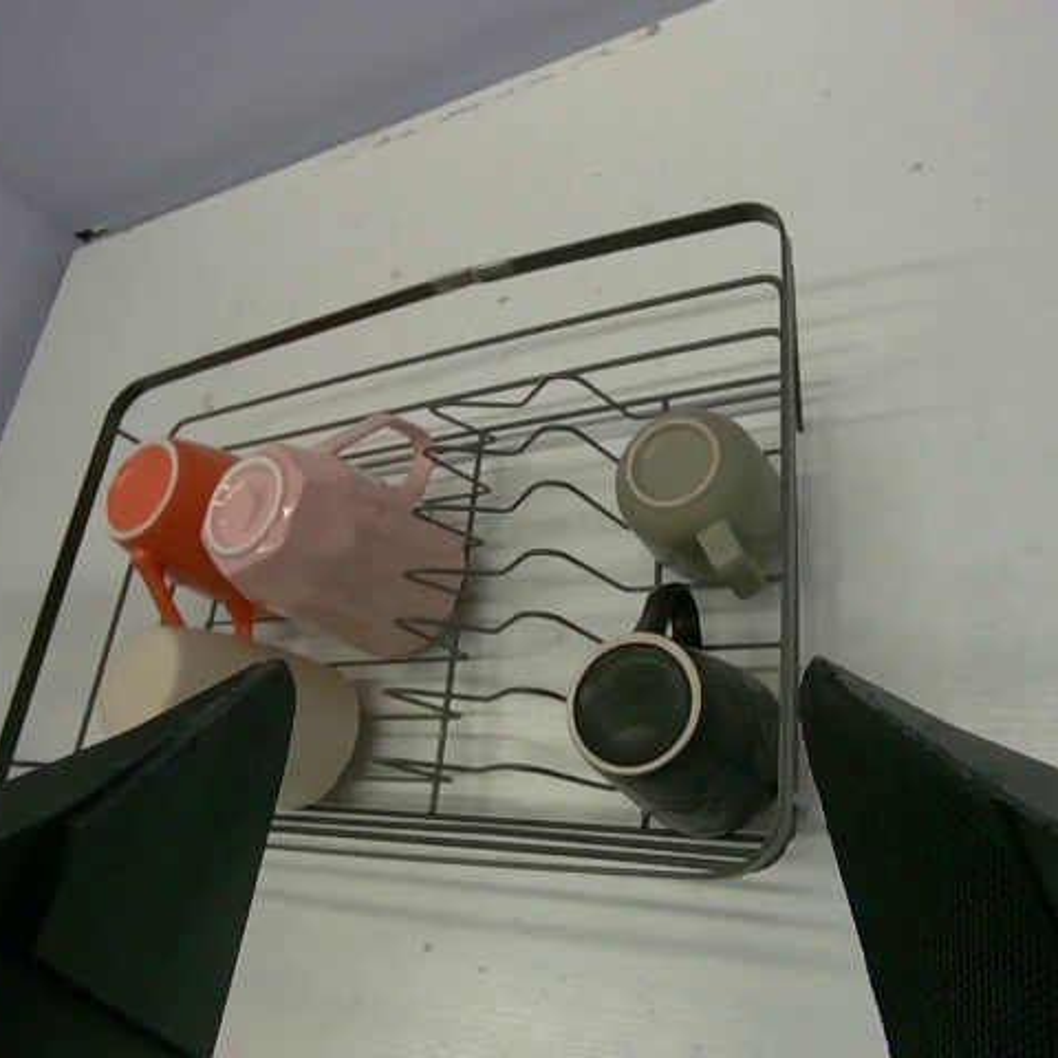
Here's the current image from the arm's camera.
(1) How wide does the hand have to open to take the pink cup near (314, 538), in cm? No need to be exact.
Solution: Probably around 10 cm.
(2) Give the depth of the dark brown-black cup near (671, 721) relative to the camera. Use cm. No need to be exact.
Solution: Around 28 cm.
(3) Nearer to camera: the pale beige cup near (162, 666), or the orange cup near (162, 486)?
Solution: Looks like the pale beige cup.
(4) Quick one: depth of the rack, in cm? No need to be exact.
Solution: 43 cm, roughly.
(5) How far apart are the pink cup near (314, 538) and the orange cup near (162, 486) in real space, point to point, in cm? No need to be exact.
Solution: 11 cm or so.
